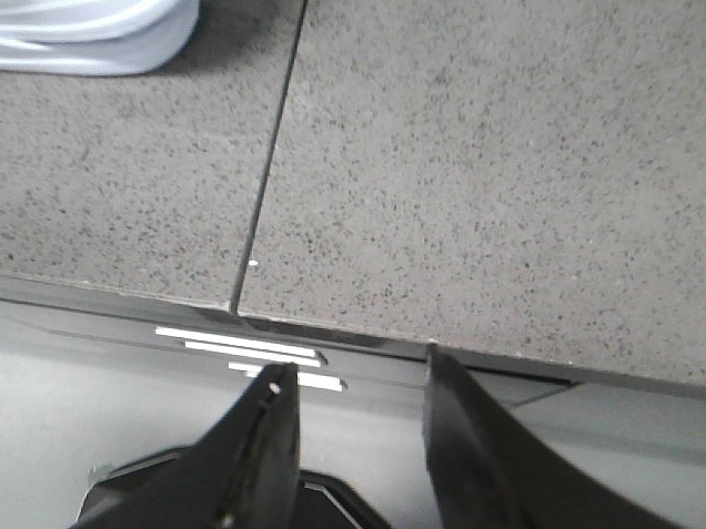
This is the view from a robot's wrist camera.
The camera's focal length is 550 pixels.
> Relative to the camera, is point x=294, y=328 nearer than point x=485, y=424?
no
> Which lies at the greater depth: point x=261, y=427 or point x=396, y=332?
point x=396, y=332
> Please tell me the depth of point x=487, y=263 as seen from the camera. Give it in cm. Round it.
approximately 27 cm
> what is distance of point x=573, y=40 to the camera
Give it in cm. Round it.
approximately 30 cm
